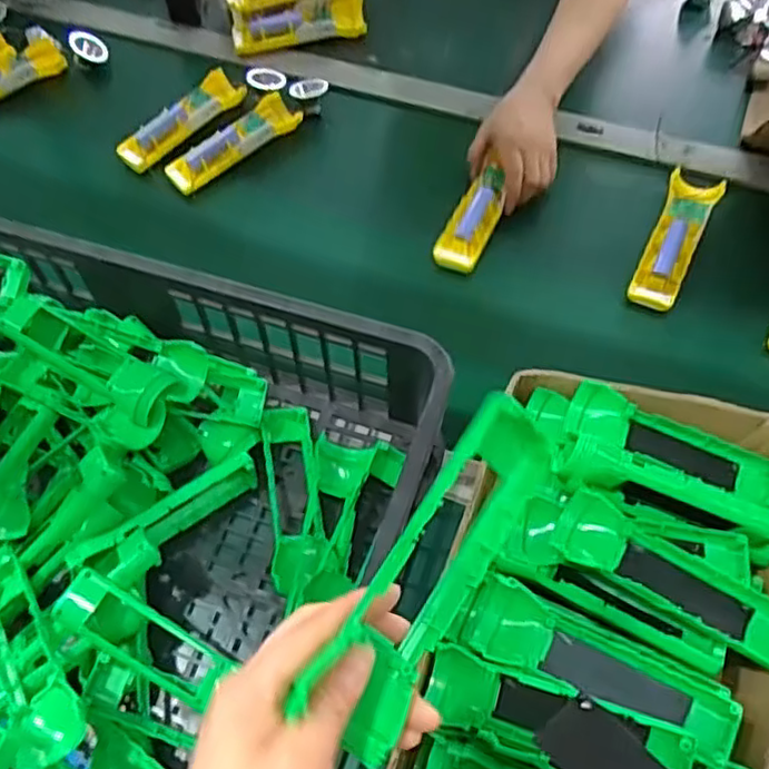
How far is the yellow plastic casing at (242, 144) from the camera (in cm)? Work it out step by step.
Edge pixels: (170, 183), (289, 107)
Actual span ≈ 15.9 cm
Apparent span = √((289 − 170)² + (183 − 107)²) = 141 px
Focal length ≈ 720 px
Depth = focal length × actual span / apparent span = 720 × 15.9 / 141 = 81.2 cm
